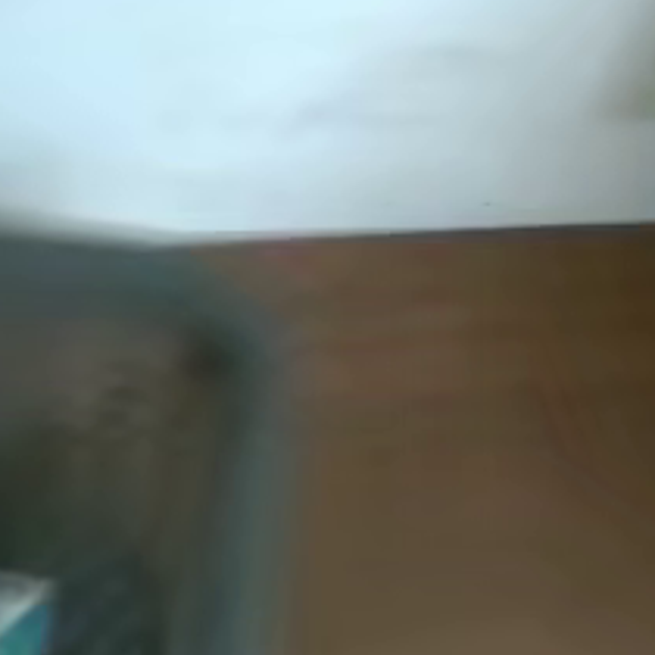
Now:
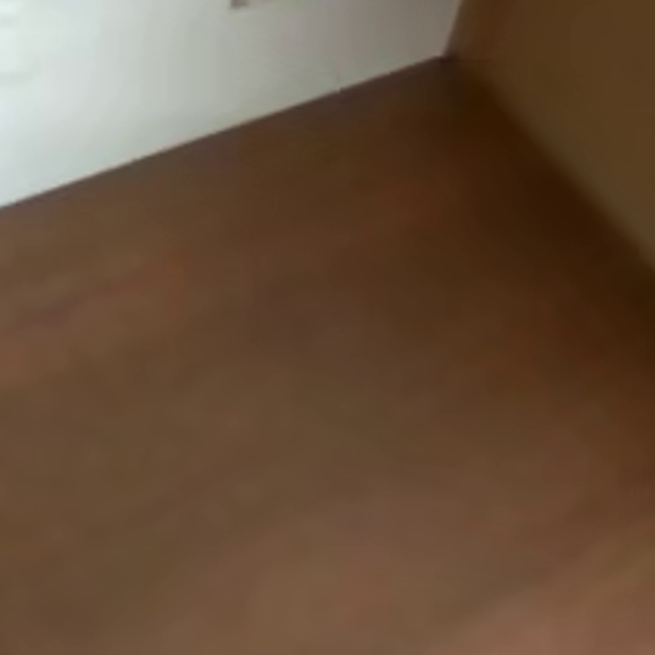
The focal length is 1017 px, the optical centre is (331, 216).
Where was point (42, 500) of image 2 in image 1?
[309, 512]
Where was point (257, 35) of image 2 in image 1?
[614, 148]
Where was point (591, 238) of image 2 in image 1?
out of view
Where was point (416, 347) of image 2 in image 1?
out of view
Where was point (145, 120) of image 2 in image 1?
[485, 195]
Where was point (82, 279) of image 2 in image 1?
[390, 323]
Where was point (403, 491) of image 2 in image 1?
[645, 628]
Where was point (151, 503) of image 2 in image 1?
[405, 551]
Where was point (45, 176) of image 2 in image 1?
[381, 219]
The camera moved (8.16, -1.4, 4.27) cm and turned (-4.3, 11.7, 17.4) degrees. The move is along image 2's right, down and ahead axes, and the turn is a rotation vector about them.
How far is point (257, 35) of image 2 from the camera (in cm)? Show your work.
In image 1: (614, 148)
Lens distortion: small
Without the rotation = (614, 148) rotated by (4.3, -11.7, -17.4) degrees = (361, 26)
Shift in x = 361 − 257 = 104 px
Pixels from centre = 361 − 331 = 30 px
Depth = (focal length × move right − pixels from centre × move ahead) ÷ shift = (1017 × 8.16 − 30 × 4.27) ÷ 104 = (8298.72 − 128.1) ÷ 104 = 8170.62 ÷ 104 = 78.6 cm
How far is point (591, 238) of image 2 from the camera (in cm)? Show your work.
In image 1: out of view, so can't triangulate
Estimated depth ≈ 81.3 cm
